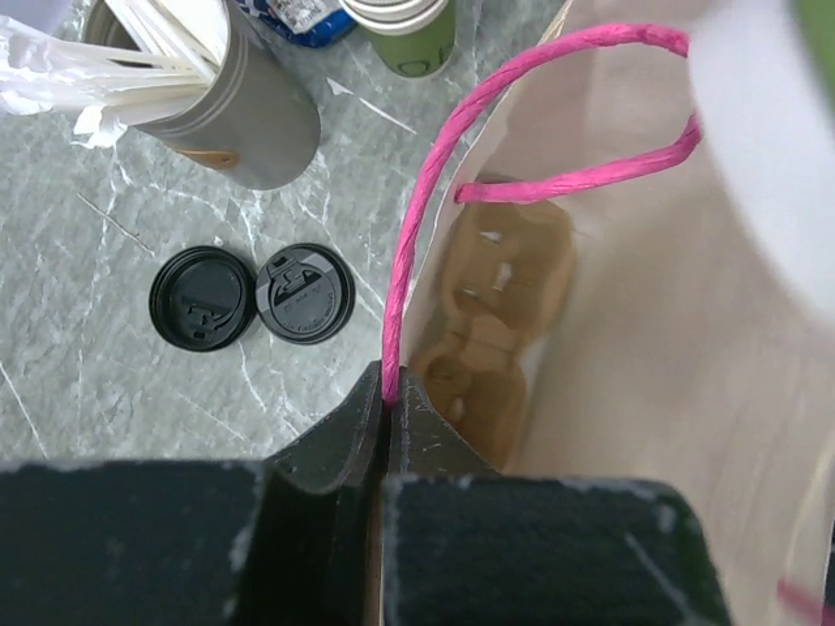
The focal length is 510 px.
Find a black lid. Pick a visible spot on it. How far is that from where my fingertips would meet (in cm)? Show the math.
Where the fingertips would meet: pixel (395, 377), depth ≈ 14.9 cm
Black lid: pixel (305, 292), depth ≈ 44.2 cm
Forward = object depth - fingertip depth = 44.2 - 14.9 = 29.3 cm
Right of the fingertips ≈ -8.9 cm
Down from the fingertips ≈ -3.8 cm
Straight-line distance = sqrt(forward^2 + right^2 + down^2) = sqrt(29.3^2 + (-8.9)^2 + (-3.8)^2) = 30.9 cm
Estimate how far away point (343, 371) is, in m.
0.450
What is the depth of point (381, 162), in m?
0.450
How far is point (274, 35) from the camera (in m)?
0.468
